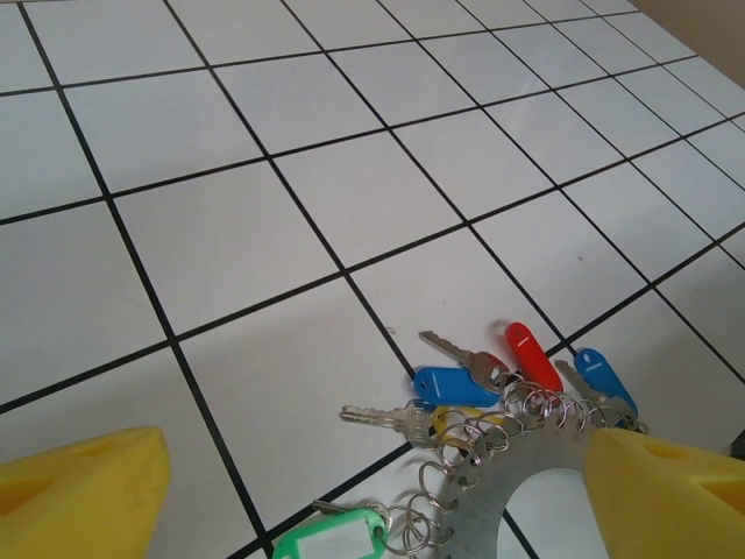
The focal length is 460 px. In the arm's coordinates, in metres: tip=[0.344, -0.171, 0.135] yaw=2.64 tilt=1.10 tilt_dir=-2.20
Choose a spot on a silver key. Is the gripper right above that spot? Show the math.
Silver key: at (412, 419)
Going straight down, the gripper lands at: (304, 531)
Gap right in the picture ≈ 0.050 m
Gap up in the picture ≈ 0.052 m
Picture right, in the arm's axes = (cos(yaw), sin(yaw)) = (cos(2.64), sin(2.64)) = (-0.877, 0.481)
Picture up, in the arm's axes = (-sin(yaw), cos(yaw)) = (-0.481, -0.877)
Move = gap right × picture right + gap up × picture up = 0.050 × (-0.877, 0.481) + 0.052 × (-0.481, -0.877) = (-0.069, -0.022) m
New position = tip + move = (0.344, -0.171) + (-0.069, -0.022) = (0.275, -0.193) m
Length of the move = √((-0.069)² + (-0.022)²) = 0.072 m
Lined up (within 0.02 m)? 0.072 ≥ 0.02, so no
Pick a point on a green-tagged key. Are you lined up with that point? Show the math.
Green-tagged key: at (353, 535)
Going straight down, the gripper lands at: (304, 531)
Gap right in the picture ≈ 0.021 m
Gap up in the picture ≈ 0.000 m
Picture right, in the arm's axes = (cos(yaw), sin(yaw)) = (cos(2.64), sin(2.64)) = (-0.877, 0.481)
Picture up, in the arm's axes = (-sin(yaw), cos(yaw)) = (-0.481, -0.877)
Move = gap right × picture right + gap up × picture up = 0.021 × (-0.877, 0.481) + 0.000 × (-0.481, -0.877) = (-0.018, 0.010) m
New position = tip + move = (0.344, -0.171) + (-0.018, 0.010) = (0.326, -0.161) m
Length of the move = √((-0.018)² + 0.010²) = 0.021 m
Lined up (within 0.02 m)? 0.021 ≥ 0.02, so no
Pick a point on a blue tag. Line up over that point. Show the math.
Blue tag: at (438, 384)
Going straight down, the gripper lands at: (304, 531)
Gap right in the picture ≈ 0.062 m
Gap up in the picture ≈ 0.069 m
Picture right, in the arm's axes = (cos(yaw), sin(yaw)) = (cos(2.64), sin(2.64)) = (-0.877, 0.481)
Picture up, in the arm's axes = (-sin(yaw), cos(yaw)) = (-0.481, -0.877)
Move = gap right × picture right + gap up × picture up = 0.062 × (-0.877, 0.481) + 0.069 × (-0.481, -0.877) = (-0.088, -0.031) m
New position = tip + move = (0.344, -0.171) + (-0.088, -0.031) = (0.256, -0.202) m
Length of the move = √((-0.088)² + (-0.031)²) = 0.093 m
Lined up before the move (within 0.02 m)? 0.093 ≥ 0.02, so no
